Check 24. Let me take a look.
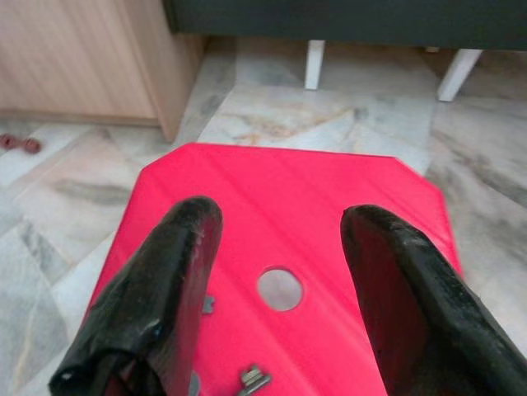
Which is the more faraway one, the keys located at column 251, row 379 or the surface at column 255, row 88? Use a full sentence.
Between the keys located at column 251, row 379 and the surface at column 255, row 88, the object deeper in the scene is the surface at column 255, row 88.

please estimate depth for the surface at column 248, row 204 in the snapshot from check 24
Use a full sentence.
The depth at the surface at column 248, row 204 in the snapshot from check 24 is 27.3 centimetres.

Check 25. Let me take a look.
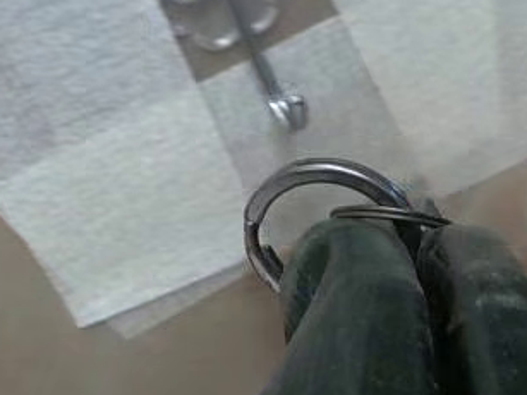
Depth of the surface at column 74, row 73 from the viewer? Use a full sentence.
The z-distance from the camera to the surface at column 74, row 73 is 10.3 centimetres.

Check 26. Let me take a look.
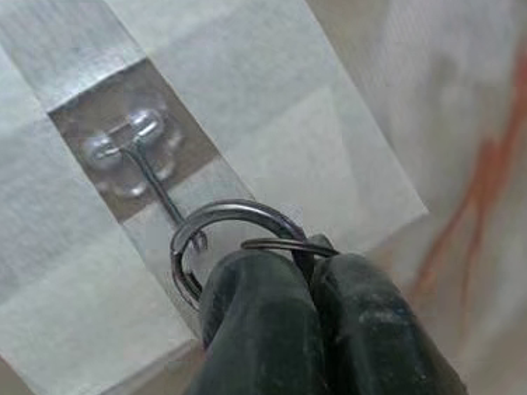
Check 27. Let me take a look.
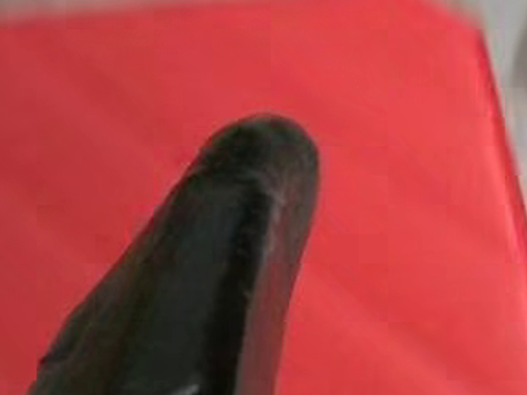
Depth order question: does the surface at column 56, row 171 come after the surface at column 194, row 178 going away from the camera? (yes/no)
yes

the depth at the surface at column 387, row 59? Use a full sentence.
The estimated depth of the surface at column 387, row 59 from the camera is 31.5 centimetres.

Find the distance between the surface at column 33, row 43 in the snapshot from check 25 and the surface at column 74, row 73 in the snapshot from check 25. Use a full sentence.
The segment joining the surface at column 33, row 43 in the snapshot from check 25 and the surface at column 74, row 73 in the snapshot from check 25 has a length of 0.7 centimetres.

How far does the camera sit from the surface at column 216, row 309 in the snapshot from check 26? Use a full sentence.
From where the picture was taken, the surface at column 216, row 309 in the snapshot from check 26 is about 10.0 centimetres away.

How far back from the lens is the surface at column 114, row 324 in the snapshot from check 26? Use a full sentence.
The estimated depth of the surface at column 114, row 324 in the snapshot from check 26 from the camera is 11.5 centimetres.

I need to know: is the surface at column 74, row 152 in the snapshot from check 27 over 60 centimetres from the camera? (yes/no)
no

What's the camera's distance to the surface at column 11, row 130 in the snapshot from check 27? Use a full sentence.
The depth at the surface at column 11, row 130 in the snapshot from check 27 is 32.8 centimetres.

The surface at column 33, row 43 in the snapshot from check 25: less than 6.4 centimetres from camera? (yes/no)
no

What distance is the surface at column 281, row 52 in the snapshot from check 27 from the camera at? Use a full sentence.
The estimated depth of the surface at column 281, row 52 in the snapshot from check 27 from the camera is 32.4 centimetres.

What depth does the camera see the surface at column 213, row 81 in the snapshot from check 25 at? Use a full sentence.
The camera sees the surface at column 213, row 81 in the snapshot from check 25 at a depth of 10.8 centimetres.

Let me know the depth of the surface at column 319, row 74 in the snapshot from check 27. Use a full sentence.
The distance from the camera to the surface at column 319, row 74 in the snapshot from check 27 is 31.7 centimetres.

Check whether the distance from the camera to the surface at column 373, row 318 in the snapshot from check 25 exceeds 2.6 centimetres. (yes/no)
yes

